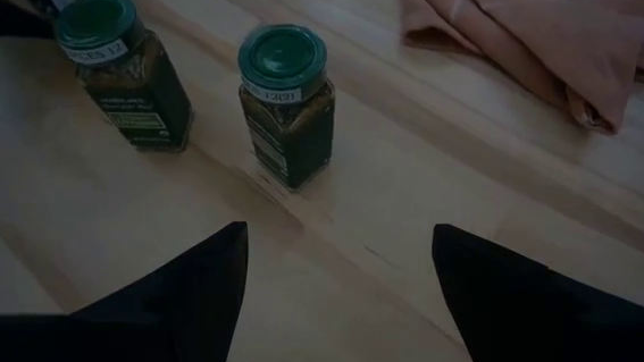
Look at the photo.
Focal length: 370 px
Euclidean distance the surface at (x=17, y=80) to the surface at (x=406, y=317) - 0.379 meters.
the surface at (x=406, y=317) depth from viewpoint - 0.232 meters.
the surface at (x=17, y=80) z-depth - 0.319 meters.
the surface at (x=198, y=254) depth estimate - 0.082 meters.
front-most of the surface at (x=261, y=277), the surface at (x=393, y=59) - The surface at (x=261, y=277).
sensor-to-surface at (x=642, y=104) distance - 0.305 meters.
the surface at (x=32, y=201) depth from viewpoint - 0.267 meters.
